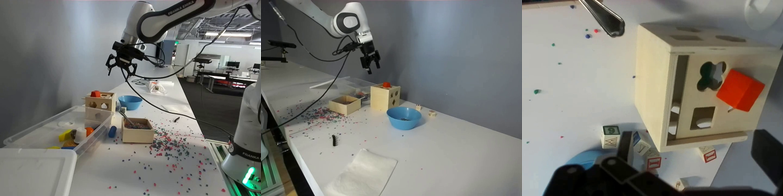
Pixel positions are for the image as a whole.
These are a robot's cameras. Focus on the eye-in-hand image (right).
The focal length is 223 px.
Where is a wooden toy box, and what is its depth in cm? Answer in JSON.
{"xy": [650, 76], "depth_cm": 30.5}
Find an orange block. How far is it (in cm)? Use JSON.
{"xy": [740, 90], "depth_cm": 26.3}
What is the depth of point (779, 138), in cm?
43.0
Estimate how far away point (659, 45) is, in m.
0.262
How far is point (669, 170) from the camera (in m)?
0.529
